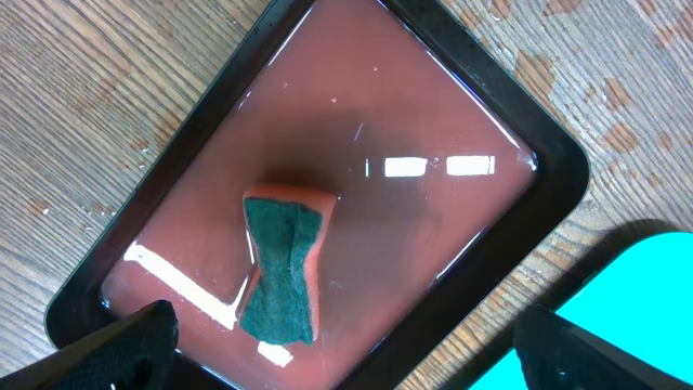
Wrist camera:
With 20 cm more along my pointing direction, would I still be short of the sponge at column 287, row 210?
No.
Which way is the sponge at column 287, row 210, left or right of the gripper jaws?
The answer is left.
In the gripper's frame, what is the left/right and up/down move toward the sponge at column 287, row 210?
Move the gripper 3.3 cm left and 2.1 cm down.
